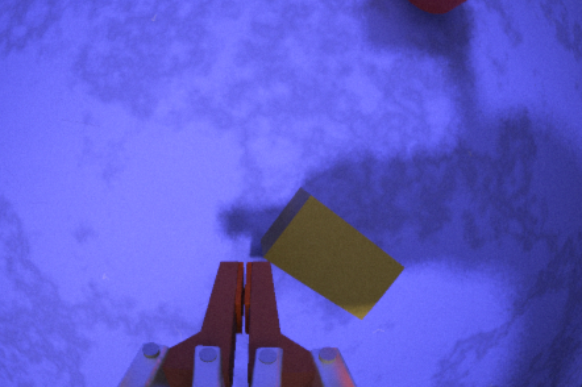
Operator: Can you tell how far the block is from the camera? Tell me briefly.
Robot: The depth of the block is 115 millimetres.
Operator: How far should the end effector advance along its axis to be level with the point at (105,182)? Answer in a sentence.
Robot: Counting only the direction the gripper points, the point at (105,182) is ahead of the jaw tips by 28 millimetres.
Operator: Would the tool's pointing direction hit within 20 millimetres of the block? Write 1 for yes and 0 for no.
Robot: 0
